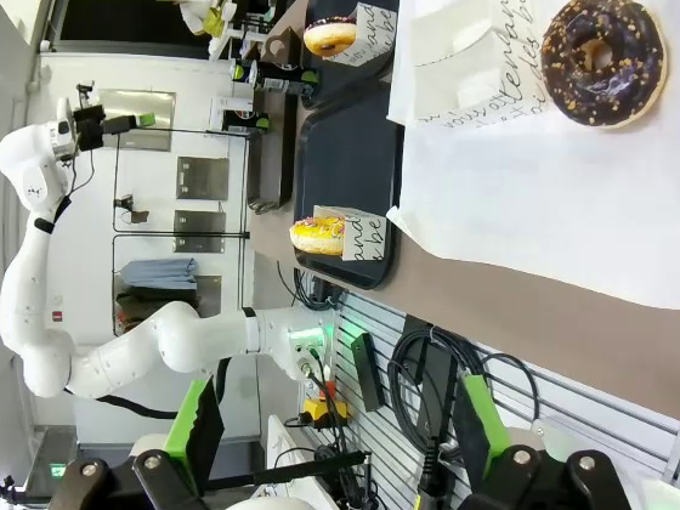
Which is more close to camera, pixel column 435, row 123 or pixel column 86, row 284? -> It looks like pixel column 435, row 123 is nearer.
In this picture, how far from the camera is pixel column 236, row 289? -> About 175.9 inches.
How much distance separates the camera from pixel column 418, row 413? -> It's 27.8 inches away.
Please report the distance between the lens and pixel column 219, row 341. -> About 38.0 inches.
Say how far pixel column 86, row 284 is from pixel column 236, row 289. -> approx 60.4 inches
